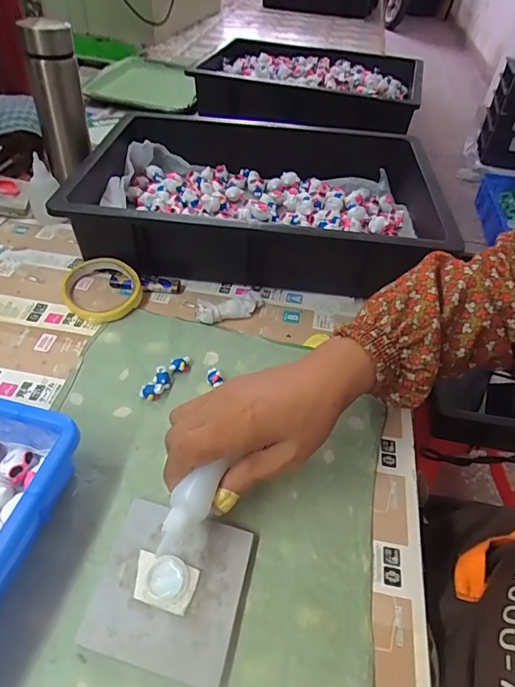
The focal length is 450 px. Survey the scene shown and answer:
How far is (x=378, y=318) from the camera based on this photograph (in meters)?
0.354

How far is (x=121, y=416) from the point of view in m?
0.409

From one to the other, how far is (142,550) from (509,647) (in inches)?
9.65

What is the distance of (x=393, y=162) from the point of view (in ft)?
2.203

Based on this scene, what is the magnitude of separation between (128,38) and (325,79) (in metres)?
0.676

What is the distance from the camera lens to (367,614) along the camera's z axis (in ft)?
1.032

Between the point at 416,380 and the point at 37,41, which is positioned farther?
the point at 37,41

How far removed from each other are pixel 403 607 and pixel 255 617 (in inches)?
4.17

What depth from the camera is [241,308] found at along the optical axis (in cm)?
49.7

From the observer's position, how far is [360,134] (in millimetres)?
655

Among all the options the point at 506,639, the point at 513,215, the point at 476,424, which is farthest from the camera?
the point at 513,215

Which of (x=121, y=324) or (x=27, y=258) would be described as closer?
(x=121, y=324)

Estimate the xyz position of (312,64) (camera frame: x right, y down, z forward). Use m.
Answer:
(0.110, -0.558, 0.898)

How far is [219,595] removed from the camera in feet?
1.018

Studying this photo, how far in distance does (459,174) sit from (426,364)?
2.193 meters

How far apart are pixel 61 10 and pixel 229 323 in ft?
4.046

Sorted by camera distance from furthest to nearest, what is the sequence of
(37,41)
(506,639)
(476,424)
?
(476,424), (37,41), (506,639)

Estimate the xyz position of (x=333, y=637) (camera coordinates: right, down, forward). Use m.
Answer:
(0.052, 0.199, 0.304)

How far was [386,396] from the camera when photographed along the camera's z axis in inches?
14.95

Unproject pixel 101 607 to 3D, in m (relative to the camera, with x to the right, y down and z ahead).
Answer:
(-0.104, 0.177, 0.301)

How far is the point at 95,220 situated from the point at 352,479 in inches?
14.53

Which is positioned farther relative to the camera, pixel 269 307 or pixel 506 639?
pixel 269 307

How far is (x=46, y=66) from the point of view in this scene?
1.826ft
